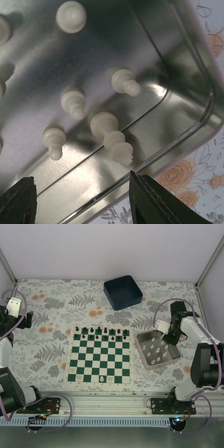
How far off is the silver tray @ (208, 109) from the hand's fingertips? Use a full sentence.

The Euclidean distance from the gripper fingertips to the silver tray @ (208, 109) is 0.073 metres.

